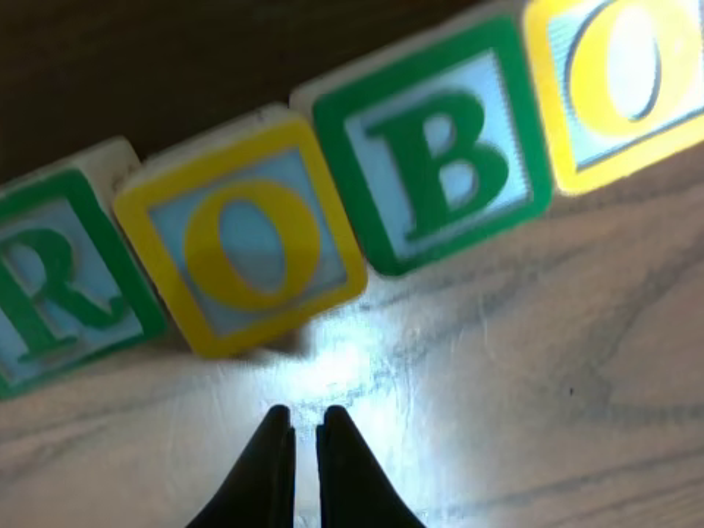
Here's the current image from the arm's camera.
What does the green-faced cube at x=427, y=122 measure across? Answer: Somewhere near 1.2 inches.
